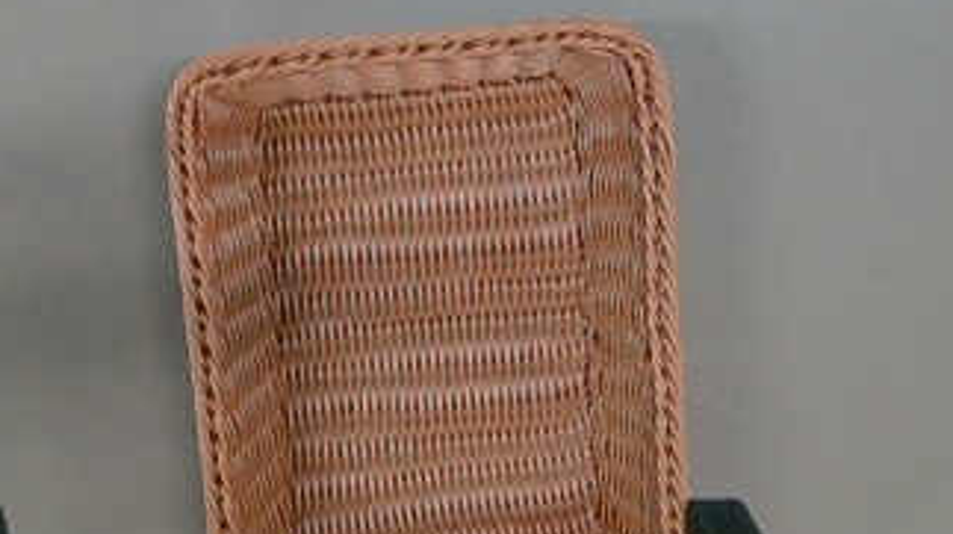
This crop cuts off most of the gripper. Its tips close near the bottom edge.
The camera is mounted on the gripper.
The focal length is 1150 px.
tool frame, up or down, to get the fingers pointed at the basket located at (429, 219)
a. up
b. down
b
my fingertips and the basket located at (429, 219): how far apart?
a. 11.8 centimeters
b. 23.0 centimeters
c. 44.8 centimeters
c
